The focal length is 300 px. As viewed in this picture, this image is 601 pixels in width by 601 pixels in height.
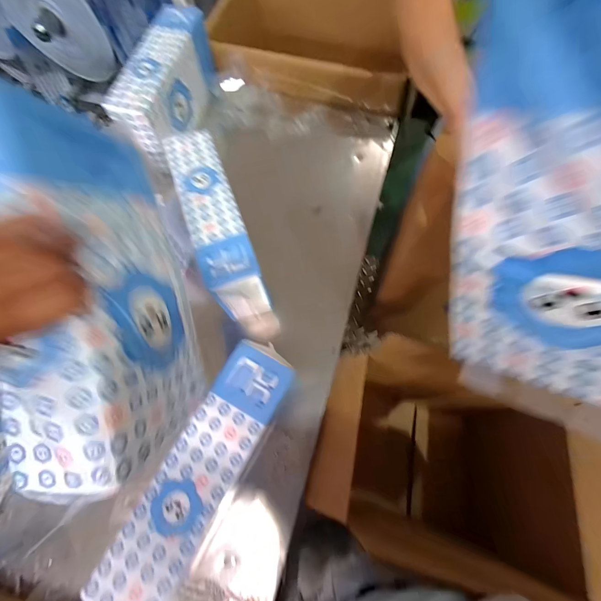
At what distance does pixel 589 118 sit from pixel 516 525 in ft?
2.55

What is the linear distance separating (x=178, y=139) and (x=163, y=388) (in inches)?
18.92

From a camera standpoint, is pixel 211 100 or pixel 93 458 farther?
pixel 211 100

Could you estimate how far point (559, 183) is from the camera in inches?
6.68

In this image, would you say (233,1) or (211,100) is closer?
(211,100)

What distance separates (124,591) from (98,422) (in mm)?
270

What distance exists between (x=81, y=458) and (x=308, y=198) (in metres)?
0.76

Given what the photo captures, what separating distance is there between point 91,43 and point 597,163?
1815 mm

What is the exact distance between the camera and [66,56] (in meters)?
1.36

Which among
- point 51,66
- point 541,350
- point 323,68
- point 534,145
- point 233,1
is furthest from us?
point 51,66

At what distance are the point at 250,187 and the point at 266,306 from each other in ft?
1.35

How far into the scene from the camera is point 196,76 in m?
0.69

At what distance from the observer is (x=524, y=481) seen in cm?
62.7

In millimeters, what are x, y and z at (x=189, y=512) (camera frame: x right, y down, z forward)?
(-128, 246, 342)

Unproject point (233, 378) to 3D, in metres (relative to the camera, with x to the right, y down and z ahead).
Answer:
(-0.088, 0.103, 0.388)

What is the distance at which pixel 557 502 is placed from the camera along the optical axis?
0.58m

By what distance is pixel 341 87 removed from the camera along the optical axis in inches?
29.46

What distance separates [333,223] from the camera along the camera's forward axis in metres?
0.84

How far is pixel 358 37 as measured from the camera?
3.418 ft

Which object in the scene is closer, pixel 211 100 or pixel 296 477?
pixel 296 477

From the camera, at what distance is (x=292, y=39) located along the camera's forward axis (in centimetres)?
100.4

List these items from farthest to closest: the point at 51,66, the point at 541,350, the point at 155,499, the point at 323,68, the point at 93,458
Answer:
the point at 51,66
the point at 323,68
the point at 155,499
the point at 541,350
the point at 93,458

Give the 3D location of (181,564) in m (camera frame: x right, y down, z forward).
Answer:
(-0.132, 0.293, 0.328)
